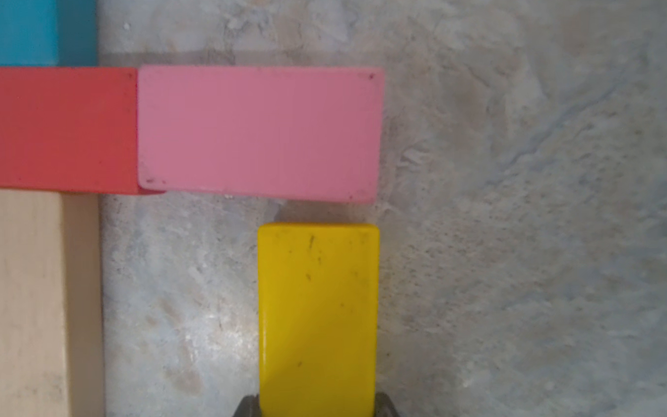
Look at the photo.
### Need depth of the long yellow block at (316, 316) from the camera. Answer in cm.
The camera is 7.9 cm from the long yellow block at (316, 316).

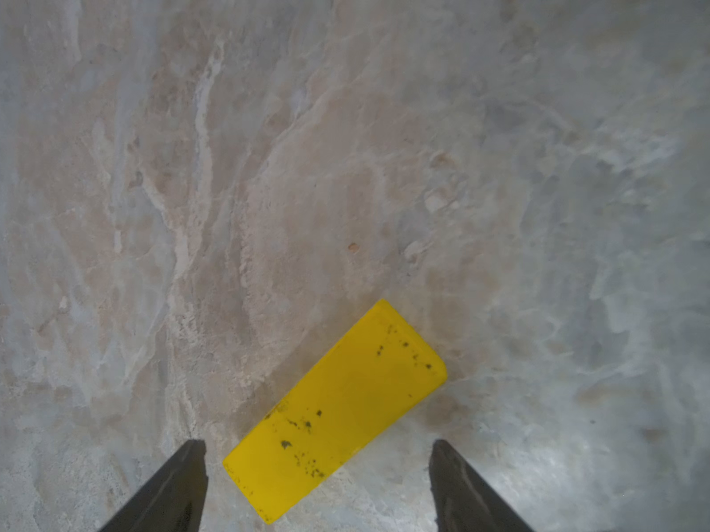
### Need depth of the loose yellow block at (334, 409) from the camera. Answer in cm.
The camera is 10.1 cm from the loose yellow block at (334, 409).

